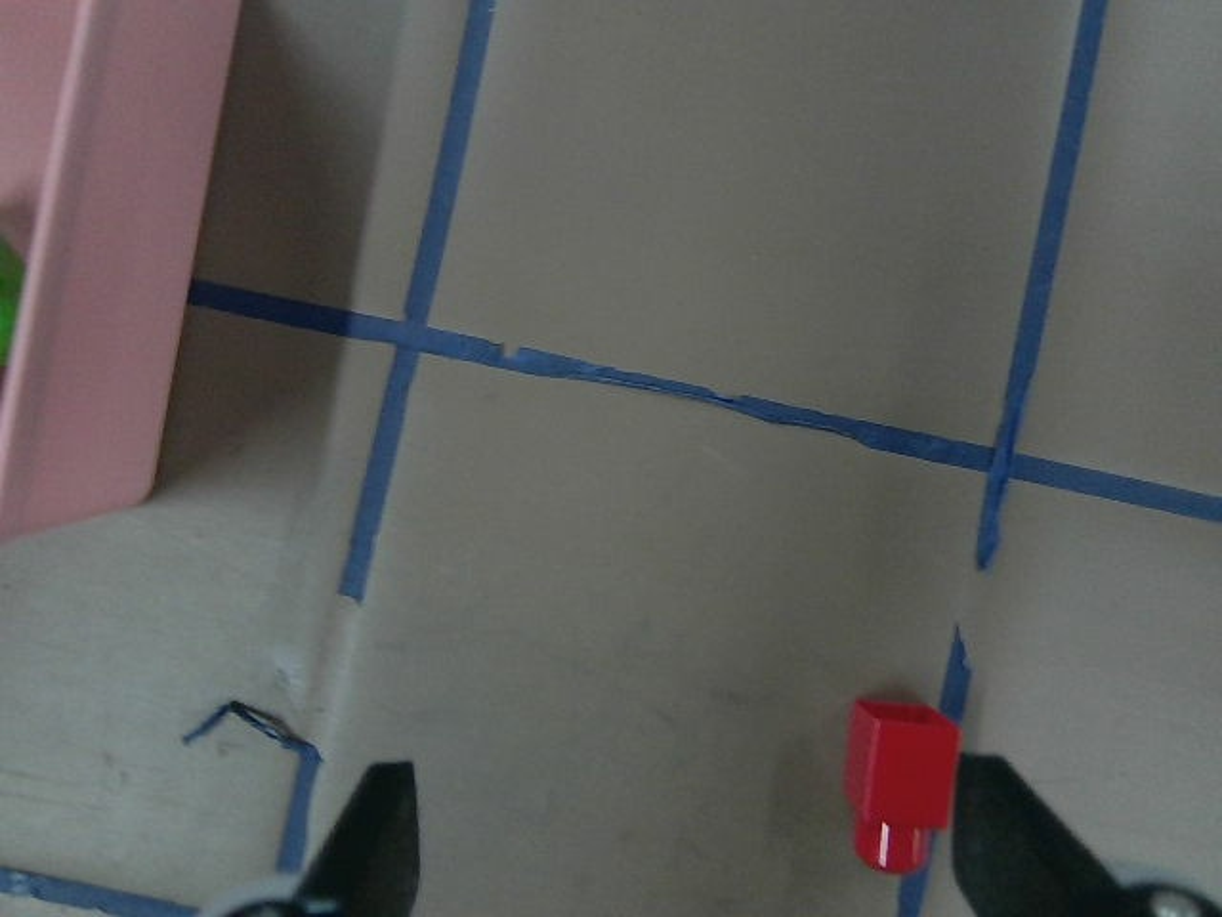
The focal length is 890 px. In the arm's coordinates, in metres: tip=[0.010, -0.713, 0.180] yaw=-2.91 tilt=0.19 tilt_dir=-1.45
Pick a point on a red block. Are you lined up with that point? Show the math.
Red block: at (902, 763)
Spot straight below the gripper: (639, 644)
Gap right in the image ≈ 0.091 m
Gap up in the image ≈ -0.040 m
Image right, in the arm's axes = (cos(yaw), sin(yaw)) = (cos(-2.91), sin(-2.91)) = (-0.973, -0.230)
Image up, in the arm's axes = (-sin(yaw), cos(yaw)) = (0.230, -0.973)
Move = gap right * image right + gap up * image up = 0.091 * (-0.973, -0.230) + (-0.040) * (0.230, -0.973) = (-0.098, 0.018) m
New position = tip + move = (0.010, -0.713) + (-0.098, 0.018) = (-0.088, -0.695) m
Distance to move = sqrt((-0.098)^2 + 0.018^2) = 0.100 m
Lined up (within 0.02 m)? 0.100 >= 0.02, so no
